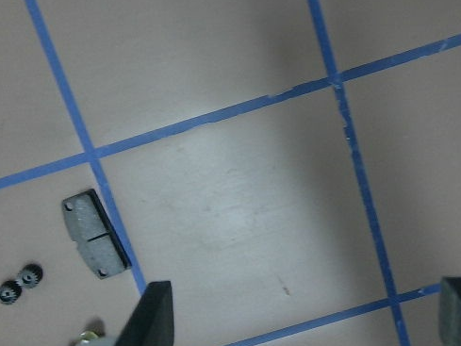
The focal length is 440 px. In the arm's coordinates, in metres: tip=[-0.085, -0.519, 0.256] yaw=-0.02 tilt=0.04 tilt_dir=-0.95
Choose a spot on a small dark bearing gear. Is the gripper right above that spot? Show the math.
Small dark bearing gear: pixel (9, 290)
Where the gripper would land: (276, 150)
Gap right in the image ≈ -0.269 m
Gap up in the image ≈ -0.136 m
Image right, in the arm's axes = (cos(yaw), sin(yaw)) = (cos(-0.02), sin(-0.02)) = (1.000, -0.020)
Image up, in the arm's axes = (-sin(yaw), cos(yaw)) = (0.020, 1.000)
Move = gap right · image right + gap up · image up = -0.269 · (1.000, -0.020) + (-0.136) · (0.020, 1.000) = (-0.272, -0.131) m
Target = tip + move = (-0.085, -0.519) + (-0.272, -0.131) = (-0.357, -0.650) m
Distance to move = √((-0.272)² + (-0.131)²) = 0.302 m
Lined up (within 0.02 m)? 0.302 ≥ 0.02, so no
